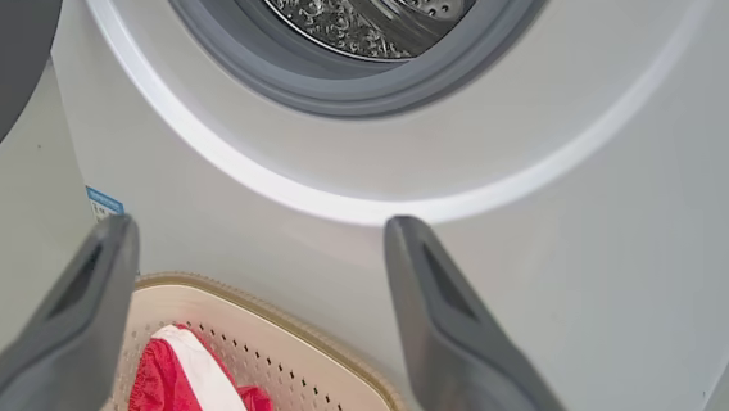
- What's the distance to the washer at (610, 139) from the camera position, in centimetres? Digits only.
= 34.8
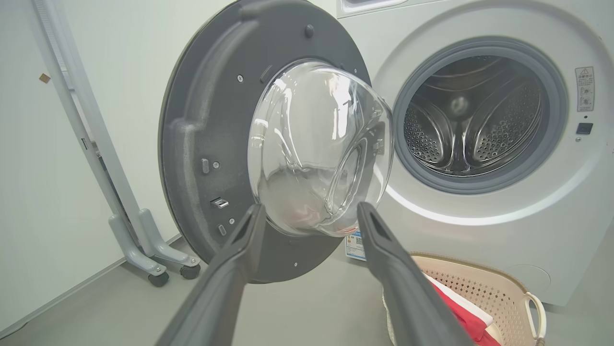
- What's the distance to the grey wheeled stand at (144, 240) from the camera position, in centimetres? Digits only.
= 78.8
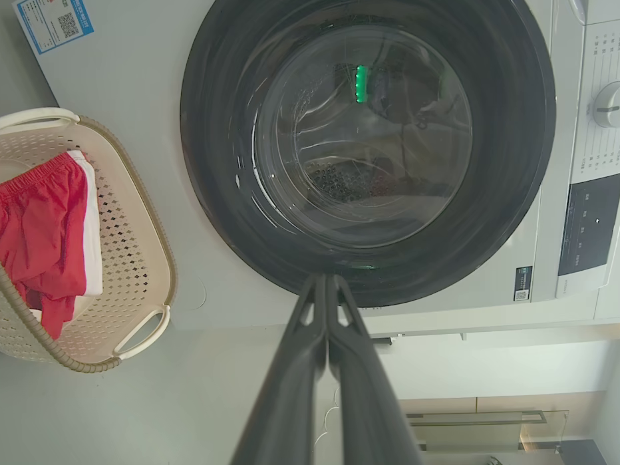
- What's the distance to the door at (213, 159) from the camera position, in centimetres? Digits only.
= 42.3
